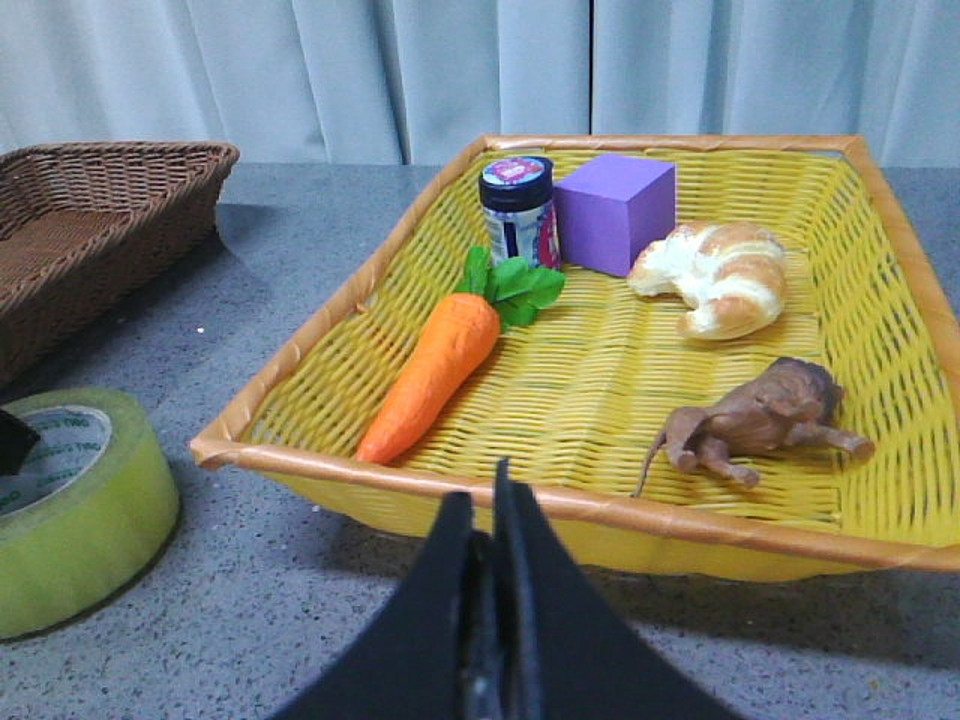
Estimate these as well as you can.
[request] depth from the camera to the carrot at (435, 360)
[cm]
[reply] Maybe 39.1 centimetres.
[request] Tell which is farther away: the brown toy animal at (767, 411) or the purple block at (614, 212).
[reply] The purple block, it's more distant.
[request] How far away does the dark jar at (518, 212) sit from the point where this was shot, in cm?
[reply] I'd say 46.9 centimetres.
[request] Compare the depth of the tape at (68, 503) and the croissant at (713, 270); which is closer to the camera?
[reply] The tape, it seems.
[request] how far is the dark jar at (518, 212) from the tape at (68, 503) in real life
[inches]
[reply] Straight line: 11.6 inches.
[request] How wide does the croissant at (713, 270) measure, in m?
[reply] It's about 0.097 metres across.
